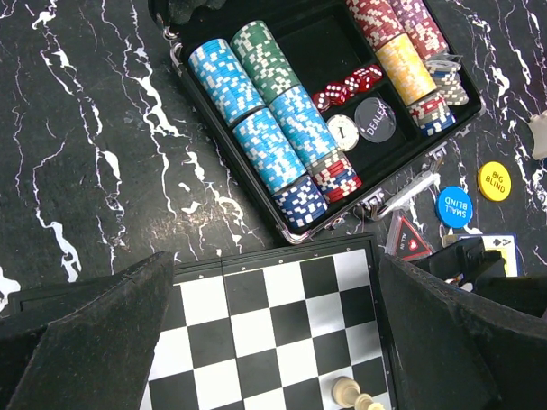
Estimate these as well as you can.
The dealer button at [372, 119], relative to the gripper: left side or right side?
Answer:
Right
How far should you strafe to line up with the big blind button at [494, 180]?
Answer:
Right: 270 mm
Distance of the small blind button at [455, 206] from the gripper fingertips?
Answer:
340 mm
How far is the dealer button at [372, 119] from me, looking through this camera?
Answer:
385 mm
Determine if the end effector, advanced 500 mm along its pointing direction, would still be short of the big blind button at [494, 180].
Answer:
Nope
